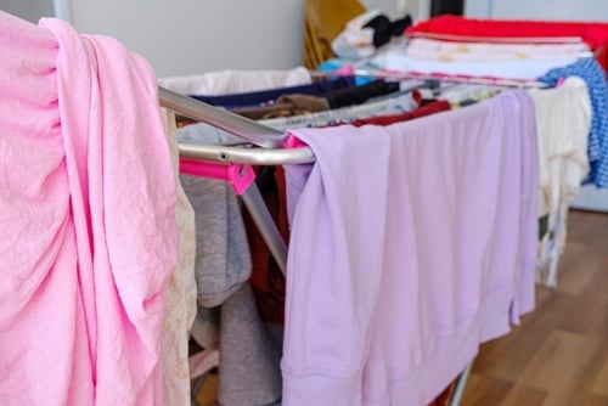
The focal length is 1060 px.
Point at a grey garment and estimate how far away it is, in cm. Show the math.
Location: (217, 226)
Edge pixels: (202, 127), (224, 299)
Apparent span = sqrt((224 - 202)**2 + (299 - 127)**2) = 173 px
Physical span ~ 33.3 cm
Distance = focal length * physical span / apparent span = 1060 * 33.3 / 173 = 204.0 cm
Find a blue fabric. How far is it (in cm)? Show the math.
Location: (275, 94)
Edge pixels: (191, 96), (354, 82)
Apparent span = sqrt((354 - 191)**2 + (96 - 82)**2) = 164 px
Physical span ~ 41.4 cm
Distance = focal length * physical span / apparent span = 1060 * 41.4 / 164 = 267.6 cm
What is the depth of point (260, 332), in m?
2.21
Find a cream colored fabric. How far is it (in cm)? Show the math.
Location: (561, 162)
Edge pixels: (549, 283), (570, 77)
Apparent span = sqrt((570 - 549)**2 + (283 - 77)**2) = 207 px
Physical span ~ 58.3 cm
Distance = focal length * physical span / apparent span = 1060 * 58.3 / 207 = 298.5 cm
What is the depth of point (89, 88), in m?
1.64
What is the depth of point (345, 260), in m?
1.93
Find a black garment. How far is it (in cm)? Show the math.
Location: (359, 92)
Edge pixels: (320, 96), (398, 84)
Apparent span = sqrt((398 - 320)**2 + (96 - 84)**2) = 79 px
Physical span ~ 20.3 cm
Distance = focal length * physical span / apparent span = 1060 * 20.3 / 79 = 272.4 cm
